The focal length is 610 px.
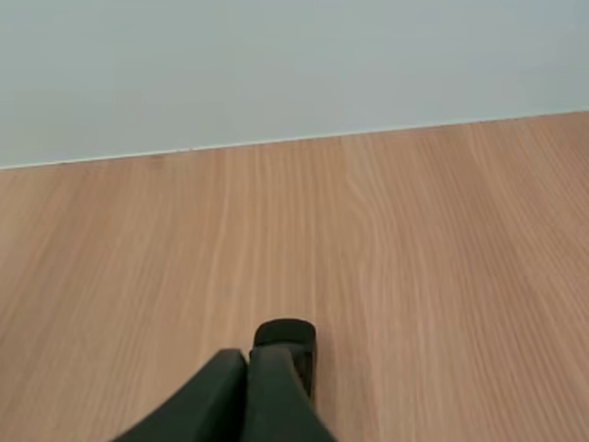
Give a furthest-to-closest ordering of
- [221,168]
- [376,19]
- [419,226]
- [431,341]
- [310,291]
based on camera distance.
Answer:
[221,168]
[376,19]
[419,226]
[310,291]
[431,341]

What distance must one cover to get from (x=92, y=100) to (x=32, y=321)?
164mm

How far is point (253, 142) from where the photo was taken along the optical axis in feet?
1.434

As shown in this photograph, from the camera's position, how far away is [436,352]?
27.2cm

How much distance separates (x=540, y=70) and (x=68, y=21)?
308 millimetres

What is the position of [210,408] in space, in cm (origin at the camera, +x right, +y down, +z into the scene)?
(-1.2, 2.6, 8.7)

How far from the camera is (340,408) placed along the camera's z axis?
0.256 m

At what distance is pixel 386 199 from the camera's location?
368 mm

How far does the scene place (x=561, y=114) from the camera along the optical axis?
424 millimetres

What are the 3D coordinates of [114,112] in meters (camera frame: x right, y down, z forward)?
(-0.123, -0.074, 0.421)

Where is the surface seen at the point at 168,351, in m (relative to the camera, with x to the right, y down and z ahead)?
(-0.059, 0.061, 0.292)

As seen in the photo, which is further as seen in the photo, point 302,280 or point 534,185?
point 534,185

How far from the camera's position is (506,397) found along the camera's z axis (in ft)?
0.818

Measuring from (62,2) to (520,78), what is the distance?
299mm

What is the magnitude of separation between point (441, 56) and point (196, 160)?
0.593 feet

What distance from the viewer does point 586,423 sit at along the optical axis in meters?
0.235

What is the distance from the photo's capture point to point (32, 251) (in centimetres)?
36.7

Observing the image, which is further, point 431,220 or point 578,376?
point 431,220

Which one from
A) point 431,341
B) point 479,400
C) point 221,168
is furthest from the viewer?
point 221,168

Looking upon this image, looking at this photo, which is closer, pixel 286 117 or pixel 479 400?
pixel 479 400

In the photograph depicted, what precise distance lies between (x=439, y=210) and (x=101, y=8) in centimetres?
23.9

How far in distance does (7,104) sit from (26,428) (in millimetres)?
239

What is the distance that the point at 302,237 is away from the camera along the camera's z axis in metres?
0.349
